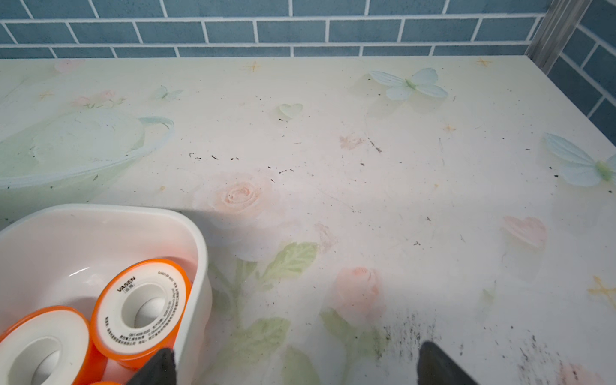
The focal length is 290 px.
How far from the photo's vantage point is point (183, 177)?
0.329m

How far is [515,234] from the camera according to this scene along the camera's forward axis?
29.1 cm

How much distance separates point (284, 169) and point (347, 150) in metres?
0.082

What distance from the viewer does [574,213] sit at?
0.311 meters

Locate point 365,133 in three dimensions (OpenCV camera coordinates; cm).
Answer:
(7.4, -7.2, 38.5)

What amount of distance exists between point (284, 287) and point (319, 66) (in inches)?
14.82

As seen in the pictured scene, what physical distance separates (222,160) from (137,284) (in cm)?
16.9

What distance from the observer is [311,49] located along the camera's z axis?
53.5 cm

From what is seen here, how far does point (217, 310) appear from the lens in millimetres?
234

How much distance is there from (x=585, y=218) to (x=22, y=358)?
1.616ft

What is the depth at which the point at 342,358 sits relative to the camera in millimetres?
217

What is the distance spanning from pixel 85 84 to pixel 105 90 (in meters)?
0.046

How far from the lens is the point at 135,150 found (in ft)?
1.171

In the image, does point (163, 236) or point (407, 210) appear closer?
point (163, 236)

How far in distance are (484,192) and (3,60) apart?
83.1cm

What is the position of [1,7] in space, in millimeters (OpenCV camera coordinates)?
(-543, -305, 474)

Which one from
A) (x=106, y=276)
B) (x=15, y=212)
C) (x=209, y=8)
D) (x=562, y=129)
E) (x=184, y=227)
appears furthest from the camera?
(x=209, y=8)

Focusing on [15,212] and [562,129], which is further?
[562,129]

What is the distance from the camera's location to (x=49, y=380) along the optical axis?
17.5 cm

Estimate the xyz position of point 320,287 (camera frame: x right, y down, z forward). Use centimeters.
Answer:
(1.0, 7.6, 25.1)

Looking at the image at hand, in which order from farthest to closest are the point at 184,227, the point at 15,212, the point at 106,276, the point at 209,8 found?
1. the point at 209,8
2. the point at 15,212
3. the point at 106,276
4. the point at 184,227

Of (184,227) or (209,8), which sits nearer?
(184,227)

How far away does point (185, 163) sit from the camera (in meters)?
0.343
